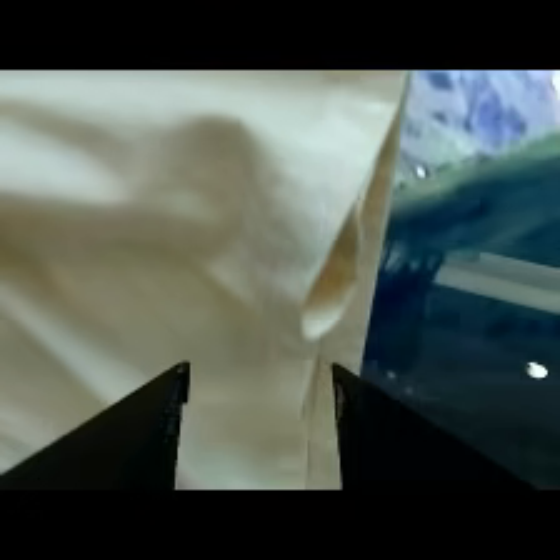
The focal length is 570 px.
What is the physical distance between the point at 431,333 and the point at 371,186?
7.0 cm

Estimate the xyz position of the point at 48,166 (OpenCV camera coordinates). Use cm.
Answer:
(-7.6, -5.6, 22.3)

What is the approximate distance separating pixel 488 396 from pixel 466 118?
0.389 ft

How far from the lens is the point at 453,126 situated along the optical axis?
19.4cm

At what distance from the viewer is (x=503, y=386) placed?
242mm

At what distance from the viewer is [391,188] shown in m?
0.21

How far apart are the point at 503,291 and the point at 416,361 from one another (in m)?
0.05

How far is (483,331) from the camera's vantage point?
0.757ft

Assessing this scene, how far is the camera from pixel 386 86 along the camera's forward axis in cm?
19.0

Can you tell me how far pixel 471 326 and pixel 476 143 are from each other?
0.07 m

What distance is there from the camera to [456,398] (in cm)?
25.1

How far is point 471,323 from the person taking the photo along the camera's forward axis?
0.756 ft

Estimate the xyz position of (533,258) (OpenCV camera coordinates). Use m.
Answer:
(0.106, -0.019, 0.210)

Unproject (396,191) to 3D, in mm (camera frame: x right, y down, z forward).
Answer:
(56, -44, 211)

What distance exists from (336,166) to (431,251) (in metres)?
0.05

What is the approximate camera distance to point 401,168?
20.6cm

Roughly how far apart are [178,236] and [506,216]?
121mm

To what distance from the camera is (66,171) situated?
0.22m
